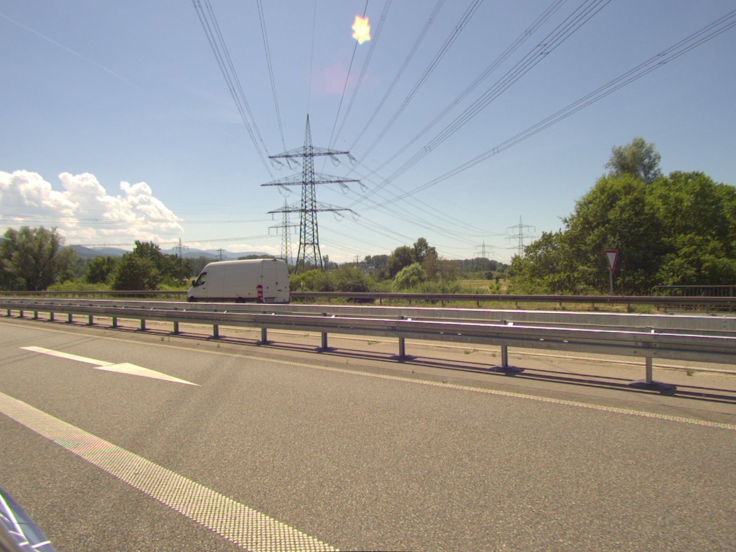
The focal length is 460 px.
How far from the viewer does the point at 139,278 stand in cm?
6888

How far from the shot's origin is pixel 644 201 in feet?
117

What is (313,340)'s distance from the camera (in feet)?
36.7

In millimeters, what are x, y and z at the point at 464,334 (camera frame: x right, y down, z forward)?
(1561, 927, 7448)

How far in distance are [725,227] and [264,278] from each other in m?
33.5

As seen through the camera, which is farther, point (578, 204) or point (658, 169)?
point (658, 169)

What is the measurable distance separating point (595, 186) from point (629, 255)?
275 inches

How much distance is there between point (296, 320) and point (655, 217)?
3410 cm

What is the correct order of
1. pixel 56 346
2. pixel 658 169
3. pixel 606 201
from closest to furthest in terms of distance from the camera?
pixel 56 346
pixel 606 201
pixel 658 169

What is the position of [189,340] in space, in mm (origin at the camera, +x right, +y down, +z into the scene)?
(-4696, 1635, 12051)

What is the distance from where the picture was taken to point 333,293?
2818cm

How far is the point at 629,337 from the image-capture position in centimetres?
597

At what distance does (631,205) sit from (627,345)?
33437mm

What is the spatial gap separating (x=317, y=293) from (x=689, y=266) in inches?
1048

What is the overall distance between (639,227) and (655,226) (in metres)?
1.04

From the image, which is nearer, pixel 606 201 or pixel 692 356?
pixel 692 356

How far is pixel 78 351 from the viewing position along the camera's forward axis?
10217mm

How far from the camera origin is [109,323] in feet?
59.4

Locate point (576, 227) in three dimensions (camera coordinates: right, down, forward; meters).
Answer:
(17.42, -3.99, 38.40)

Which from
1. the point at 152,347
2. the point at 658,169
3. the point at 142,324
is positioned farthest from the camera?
the point at 658,169

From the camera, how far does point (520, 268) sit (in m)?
44.0

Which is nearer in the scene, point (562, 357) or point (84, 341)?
point (562, 357)

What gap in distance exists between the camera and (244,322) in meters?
11.0
